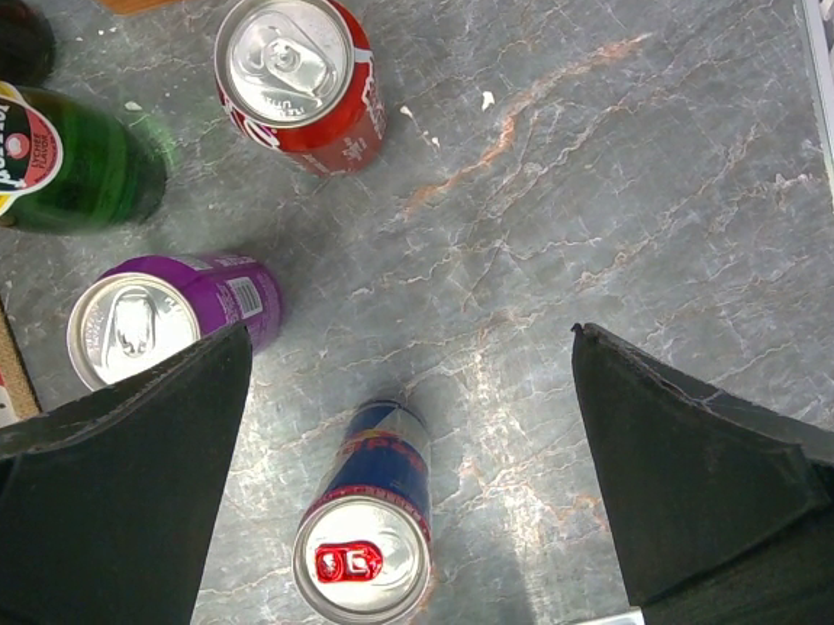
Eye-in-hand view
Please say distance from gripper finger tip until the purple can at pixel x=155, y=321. The fingertips are 12.3 cm from the purple can at pixel x=155, y=321.
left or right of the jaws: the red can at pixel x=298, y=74 Easy: left.
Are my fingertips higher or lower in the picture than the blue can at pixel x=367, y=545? The fingertips are higher in the picture.
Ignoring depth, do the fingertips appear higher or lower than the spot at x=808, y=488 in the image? In the image, the fingertips appear higher than the spot at x=808, y=488.
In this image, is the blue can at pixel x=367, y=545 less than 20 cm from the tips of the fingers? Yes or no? Yes.
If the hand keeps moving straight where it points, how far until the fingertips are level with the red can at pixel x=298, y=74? Around 11.5 cm to go.
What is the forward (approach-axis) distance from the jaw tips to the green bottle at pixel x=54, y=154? Approximately 10.5 cm.
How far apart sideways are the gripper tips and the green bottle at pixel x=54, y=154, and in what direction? Looks like 14.7 cm to the left.
